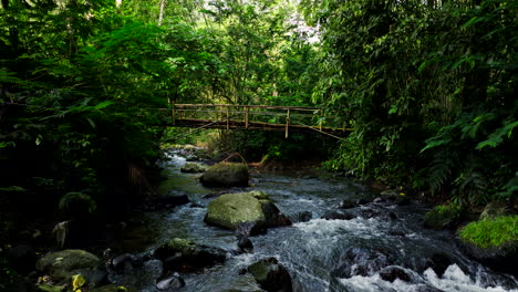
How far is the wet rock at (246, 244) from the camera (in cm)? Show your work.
Edge pixels: (244, 235), (244, 252)
Physical span ≈ 29.7 cm
Span in pixels = 252 − 235 = 17 px
Focal length ≈ 280 px
Depth = focal length × physical span / span in pixels = 280 × 29.7 / 17 = 489.2 cm
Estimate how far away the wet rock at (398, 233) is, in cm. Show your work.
Edge pixels: (388, 231), (406, 233)
Physical span ≈ 37.3 cm
Span in pixels = √((406 − 388)² + (233 − 231)²) = 18 px
Depth = focal length × physical span / span in pixels = 280 × 37.3 / 18 = 580.2 cm
